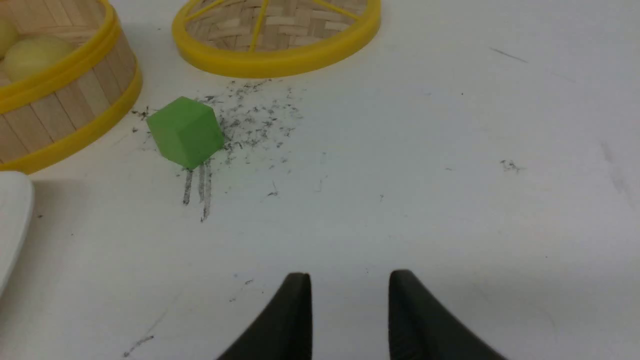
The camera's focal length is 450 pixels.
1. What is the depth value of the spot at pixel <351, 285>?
22.8 cm
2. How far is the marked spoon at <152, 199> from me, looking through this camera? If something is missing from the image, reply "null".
null
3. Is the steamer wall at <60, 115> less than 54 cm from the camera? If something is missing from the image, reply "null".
Yep
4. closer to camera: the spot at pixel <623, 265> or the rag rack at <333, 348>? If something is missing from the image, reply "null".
null
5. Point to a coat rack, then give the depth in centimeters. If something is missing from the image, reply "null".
null
